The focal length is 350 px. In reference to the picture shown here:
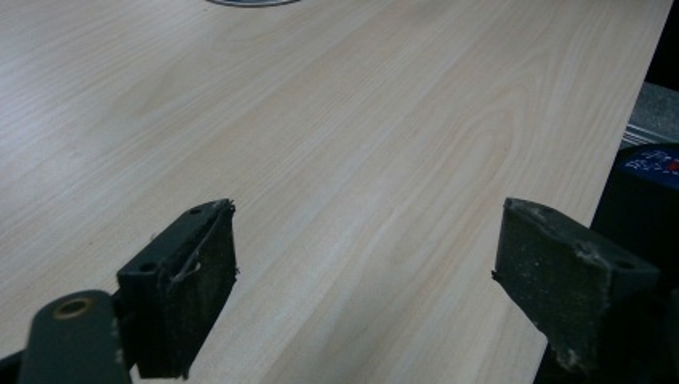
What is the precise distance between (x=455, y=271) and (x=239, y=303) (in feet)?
0.304

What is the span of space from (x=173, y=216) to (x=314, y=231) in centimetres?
6.9

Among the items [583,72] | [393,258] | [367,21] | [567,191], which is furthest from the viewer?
[367,21]

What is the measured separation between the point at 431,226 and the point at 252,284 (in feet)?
0.280

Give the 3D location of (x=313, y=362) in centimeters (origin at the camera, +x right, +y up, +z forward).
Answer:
(-1.0, -6.4, 12.9)

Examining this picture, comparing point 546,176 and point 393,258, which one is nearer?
point 393,258

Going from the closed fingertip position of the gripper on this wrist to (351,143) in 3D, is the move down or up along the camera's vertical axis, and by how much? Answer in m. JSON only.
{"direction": "up", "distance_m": 0.035}

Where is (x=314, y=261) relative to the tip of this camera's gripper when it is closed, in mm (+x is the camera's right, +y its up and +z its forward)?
(-21, -23, 40)

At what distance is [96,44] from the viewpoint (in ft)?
0.851

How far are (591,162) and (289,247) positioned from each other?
6.57 inches

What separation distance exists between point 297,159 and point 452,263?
95 mm

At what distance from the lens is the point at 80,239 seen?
6.34 inches

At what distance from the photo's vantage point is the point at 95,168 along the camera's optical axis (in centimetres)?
18.6

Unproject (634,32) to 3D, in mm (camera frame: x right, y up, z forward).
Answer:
(225, 122, 263)

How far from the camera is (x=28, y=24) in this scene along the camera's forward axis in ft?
0.905

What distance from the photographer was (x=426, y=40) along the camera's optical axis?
10.15 inches

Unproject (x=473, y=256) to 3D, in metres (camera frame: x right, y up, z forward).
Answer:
(0.059, -0.029, 0.154)

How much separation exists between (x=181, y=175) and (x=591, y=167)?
8.59 inches

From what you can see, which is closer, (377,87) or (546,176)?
(546,176)

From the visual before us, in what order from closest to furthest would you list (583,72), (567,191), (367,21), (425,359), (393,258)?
(425,359) < (393,258) < (567,191) < (583,72) < (367,21)

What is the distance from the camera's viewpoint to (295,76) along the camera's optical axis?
0.764 feet

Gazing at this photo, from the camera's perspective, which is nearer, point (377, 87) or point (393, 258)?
point (393, 258)

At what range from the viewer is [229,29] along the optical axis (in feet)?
0.882

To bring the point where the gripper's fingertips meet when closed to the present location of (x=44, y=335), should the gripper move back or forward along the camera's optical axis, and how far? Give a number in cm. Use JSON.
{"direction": "back", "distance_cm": 5.9}

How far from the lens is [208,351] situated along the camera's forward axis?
13.2cm

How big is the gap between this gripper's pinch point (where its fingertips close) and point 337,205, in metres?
0.059

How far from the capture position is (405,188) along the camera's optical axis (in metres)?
0.177
